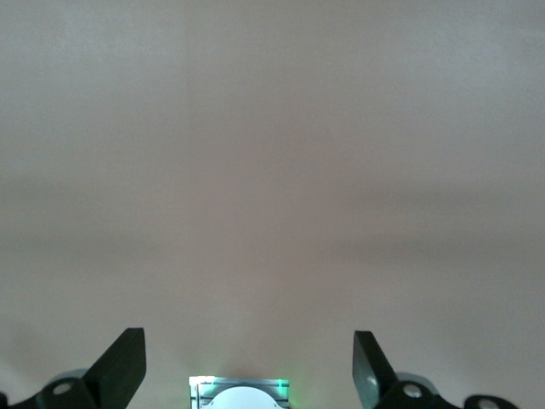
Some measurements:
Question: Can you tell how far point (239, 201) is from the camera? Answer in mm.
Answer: about 584 mm

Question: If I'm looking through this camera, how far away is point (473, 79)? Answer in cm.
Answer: about 52.5 cm

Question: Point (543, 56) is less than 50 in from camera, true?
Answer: yes

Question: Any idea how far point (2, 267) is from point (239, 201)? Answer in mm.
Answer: about 441 mm

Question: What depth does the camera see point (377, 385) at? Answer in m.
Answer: about 0.112 m

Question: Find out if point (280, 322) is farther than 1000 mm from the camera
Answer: no

